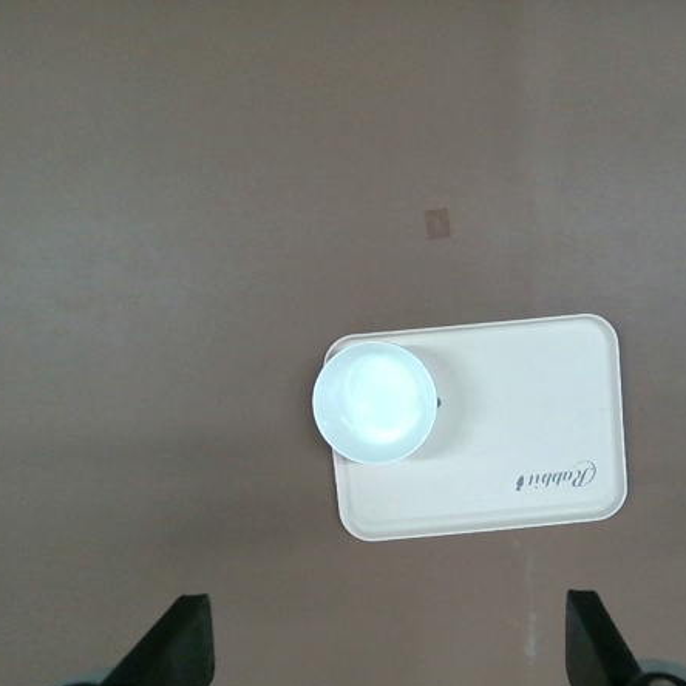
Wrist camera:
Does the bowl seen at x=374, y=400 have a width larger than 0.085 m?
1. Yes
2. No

1

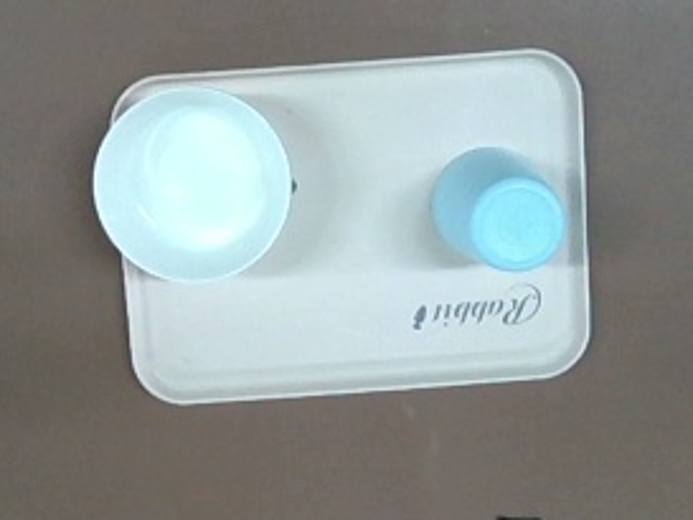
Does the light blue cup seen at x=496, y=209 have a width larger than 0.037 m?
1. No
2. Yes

2

